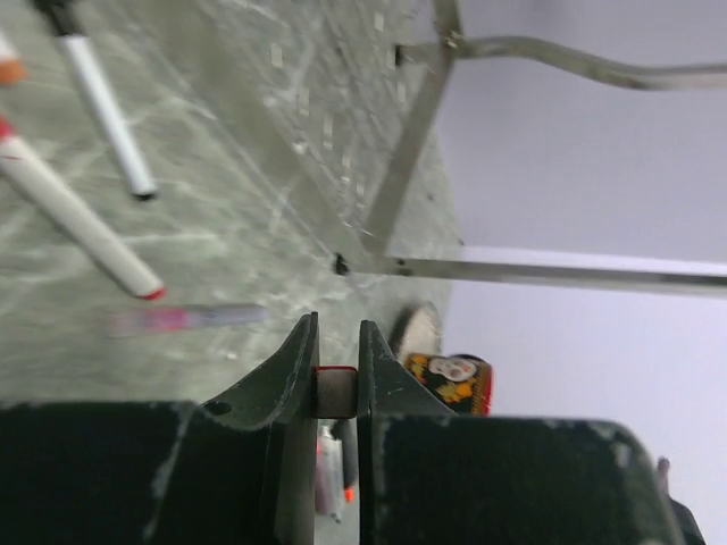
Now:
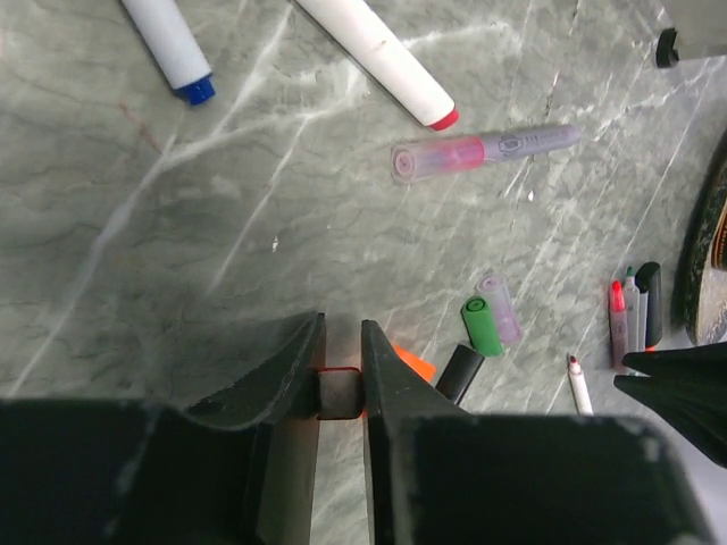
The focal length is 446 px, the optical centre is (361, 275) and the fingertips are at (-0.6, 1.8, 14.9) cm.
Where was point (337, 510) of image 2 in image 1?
out of view
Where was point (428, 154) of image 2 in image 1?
[136, 317]
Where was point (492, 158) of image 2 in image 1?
[194, 324]
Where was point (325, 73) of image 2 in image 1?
[52, 251]
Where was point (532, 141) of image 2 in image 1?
[227, 314]
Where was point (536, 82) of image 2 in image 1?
[238, 274]
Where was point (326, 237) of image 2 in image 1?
[29, 376]
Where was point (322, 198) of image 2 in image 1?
[32, 342]
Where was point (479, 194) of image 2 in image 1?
[184, 351]
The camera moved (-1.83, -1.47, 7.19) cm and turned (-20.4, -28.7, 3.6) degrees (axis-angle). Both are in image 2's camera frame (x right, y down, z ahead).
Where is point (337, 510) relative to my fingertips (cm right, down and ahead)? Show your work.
Same point in image 1: out of view, so can't triangulate
Depth ≈ 18.5 cm
Right of the camera = (x − centre x) × depth / focal length = (337 − 361) × 18.5 / 446 = -1.0 cm
Down from the camera = (y − centre y) × depth / focal length = (510 − 275) × 18.5 / 446 = 9.7 cm
Offset = (right, down, depth) − fingertips = (-1.0, 9.7, 18.5) − (-0.6, 1.8, 14.9) = (-0.4, 7.9, 3.6) cm
If I closed now, would that point be between the fingertips? no
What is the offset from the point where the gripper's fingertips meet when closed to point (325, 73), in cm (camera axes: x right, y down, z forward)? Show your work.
Same point in image 1: (52, 251)
Lens distortion: small, but there's too little parallax to triangulate reliably
Depth ≈ 13.2 cm
Right of the camera = (x − centre x) × depth / focal length = (325 − 361) × 13.2 / 446 = -1.1 cm
Down from the camera = (y − centre y) × depth / focal length = (73 − 275) × 13.2 / 446 = -6.0 cm
Offset = (right, down, depth) − fingertips = (-1.1, -6.0, 13.2) − (-0.6, 1.8, 14.9) = (-0.5, -7.8, -1.7) cm
If I closed now, would that point be between the fingertips? no
